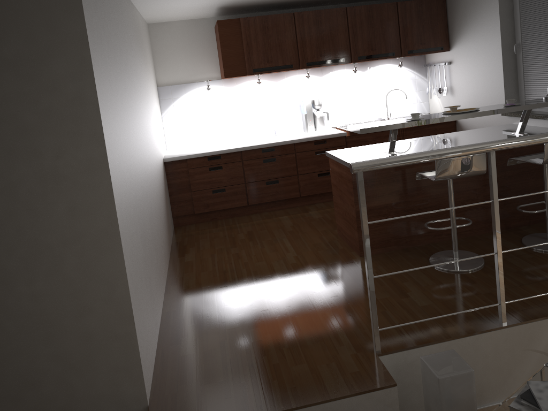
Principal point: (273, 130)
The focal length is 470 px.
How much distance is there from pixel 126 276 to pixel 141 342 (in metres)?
0.39

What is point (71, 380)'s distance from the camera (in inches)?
88.7

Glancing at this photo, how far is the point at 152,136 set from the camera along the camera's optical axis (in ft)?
14.3

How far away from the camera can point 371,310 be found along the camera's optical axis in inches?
98.8

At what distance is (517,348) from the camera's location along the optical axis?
266cm

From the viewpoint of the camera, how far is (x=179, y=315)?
3218 mm

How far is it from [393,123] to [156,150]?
7.44 feet

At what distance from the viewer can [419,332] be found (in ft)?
8.76

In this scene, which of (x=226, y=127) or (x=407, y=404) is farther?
(x=226, y=127)

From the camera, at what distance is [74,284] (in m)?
2.21

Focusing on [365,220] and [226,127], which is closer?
[365,220]

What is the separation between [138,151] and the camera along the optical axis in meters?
3.25

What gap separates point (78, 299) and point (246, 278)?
167cm

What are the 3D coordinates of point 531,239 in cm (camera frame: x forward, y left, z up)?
(371, -204, -86)

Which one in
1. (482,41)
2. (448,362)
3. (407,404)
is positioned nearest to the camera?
(448,362)

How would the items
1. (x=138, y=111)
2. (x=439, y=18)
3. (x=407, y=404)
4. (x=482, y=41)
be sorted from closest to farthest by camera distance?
(x=407, y=404) < (x=138, y=111) < (x=482, y=41) < (x=439, y=18)

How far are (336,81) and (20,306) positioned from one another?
459 cm

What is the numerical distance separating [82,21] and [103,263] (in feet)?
3.71

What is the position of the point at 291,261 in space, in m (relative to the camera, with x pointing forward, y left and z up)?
(3.90, -0.15, -1.09)

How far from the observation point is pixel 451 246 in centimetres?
381

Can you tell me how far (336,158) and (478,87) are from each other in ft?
7.08

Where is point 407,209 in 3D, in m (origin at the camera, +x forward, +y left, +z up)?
(3.86, -1.10, -0.65)

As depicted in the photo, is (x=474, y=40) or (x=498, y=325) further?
(x=474, y=40)
